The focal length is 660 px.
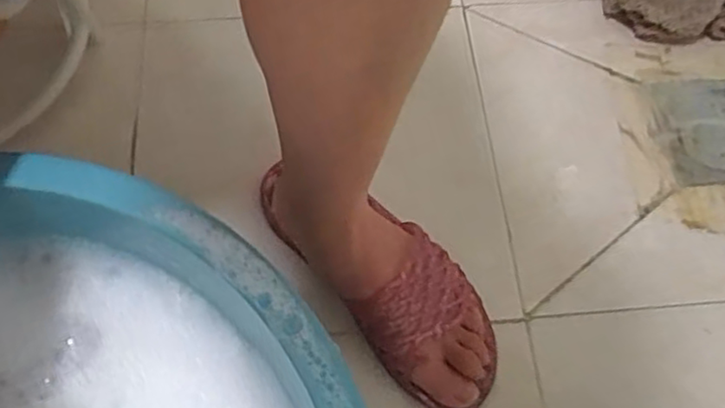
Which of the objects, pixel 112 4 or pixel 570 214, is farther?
pixel 112 4

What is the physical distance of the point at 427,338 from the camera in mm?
455

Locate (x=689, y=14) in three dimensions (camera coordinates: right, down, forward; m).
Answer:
(0.274, -0.159, 0.545)

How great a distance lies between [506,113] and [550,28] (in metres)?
0.099

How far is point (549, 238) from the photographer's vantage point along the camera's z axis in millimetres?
525

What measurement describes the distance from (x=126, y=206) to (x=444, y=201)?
0.295 m

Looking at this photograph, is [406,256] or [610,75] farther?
[610,75]

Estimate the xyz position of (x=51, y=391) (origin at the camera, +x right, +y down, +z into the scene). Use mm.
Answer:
(-168, 101, 363)

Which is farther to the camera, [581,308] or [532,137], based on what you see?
[532,137]

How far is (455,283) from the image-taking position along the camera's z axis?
18.76 inches

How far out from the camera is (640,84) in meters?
0.572

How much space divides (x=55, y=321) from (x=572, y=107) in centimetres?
43.0

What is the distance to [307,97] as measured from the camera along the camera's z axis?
307 mm

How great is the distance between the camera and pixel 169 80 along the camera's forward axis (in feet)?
1.855

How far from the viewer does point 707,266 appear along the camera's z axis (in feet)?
1.652

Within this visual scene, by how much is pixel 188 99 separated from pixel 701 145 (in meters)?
0.429

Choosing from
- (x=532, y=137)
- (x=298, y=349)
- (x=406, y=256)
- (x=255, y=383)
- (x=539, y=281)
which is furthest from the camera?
(x=532, y=137)

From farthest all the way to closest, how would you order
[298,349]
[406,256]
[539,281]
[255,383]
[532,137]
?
[532,137] > [539,281] > [406,256] > [255,383] > [298,349]

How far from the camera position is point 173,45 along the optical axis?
0.579m

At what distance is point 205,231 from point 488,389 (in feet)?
0.828

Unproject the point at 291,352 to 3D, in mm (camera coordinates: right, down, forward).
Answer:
(-31, 64, 291)

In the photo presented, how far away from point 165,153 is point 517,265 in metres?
0.301

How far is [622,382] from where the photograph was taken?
1.570 feet
